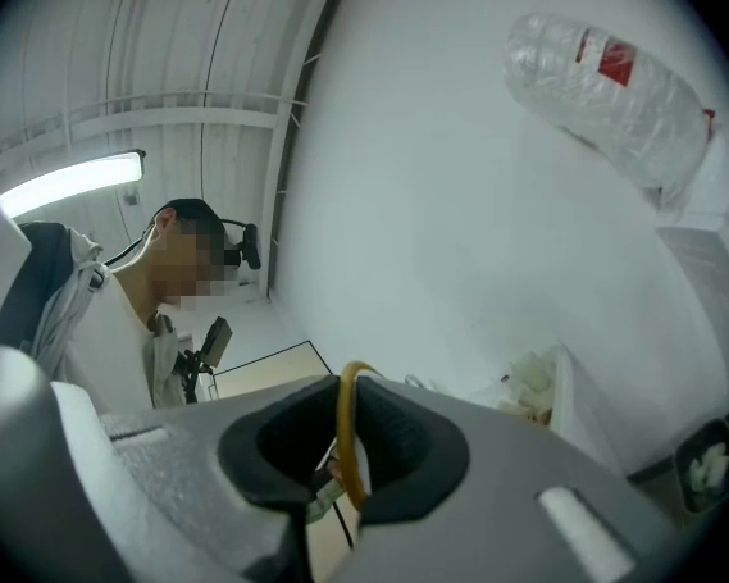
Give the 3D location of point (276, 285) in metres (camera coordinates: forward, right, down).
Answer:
(2.119, -1.034, -0.068)

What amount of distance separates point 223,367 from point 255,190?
1632mm

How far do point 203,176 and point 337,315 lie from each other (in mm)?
1519

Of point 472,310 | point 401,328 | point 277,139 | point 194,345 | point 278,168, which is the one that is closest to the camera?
point 472,310

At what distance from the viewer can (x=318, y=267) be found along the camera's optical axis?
51.10 inches

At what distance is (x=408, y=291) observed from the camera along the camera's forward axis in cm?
79.8

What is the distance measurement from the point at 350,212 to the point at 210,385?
6.169 ft

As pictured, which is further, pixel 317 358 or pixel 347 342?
pixel 317 358

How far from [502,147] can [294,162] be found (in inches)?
55.30

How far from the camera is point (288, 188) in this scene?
139.3 centimetres

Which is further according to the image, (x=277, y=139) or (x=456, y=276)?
(x=277, y=139)

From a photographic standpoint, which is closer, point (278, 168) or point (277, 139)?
point (277, 139)

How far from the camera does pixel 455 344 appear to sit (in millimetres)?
685

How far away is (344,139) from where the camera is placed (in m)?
0.833

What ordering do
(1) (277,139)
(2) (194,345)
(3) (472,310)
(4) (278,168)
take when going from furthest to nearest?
(2) (194,345) → (4) (278,168) → (1) (277,139) → (3) (472,310)

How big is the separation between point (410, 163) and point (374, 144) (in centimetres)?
22.7

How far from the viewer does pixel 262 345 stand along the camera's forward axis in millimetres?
1708

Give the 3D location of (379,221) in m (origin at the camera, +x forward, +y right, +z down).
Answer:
(0.818, 0.071, -0.310)

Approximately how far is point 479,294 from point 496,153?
429 mm

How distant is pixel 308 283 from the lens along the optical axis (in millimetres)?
1473

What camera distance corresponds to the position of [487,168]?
45.3cm

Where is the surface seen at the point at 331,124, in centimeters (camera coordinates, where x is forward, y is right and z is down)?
(86.9, -17.6, -95.2)

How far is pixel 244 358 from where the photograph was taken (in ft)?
5.084
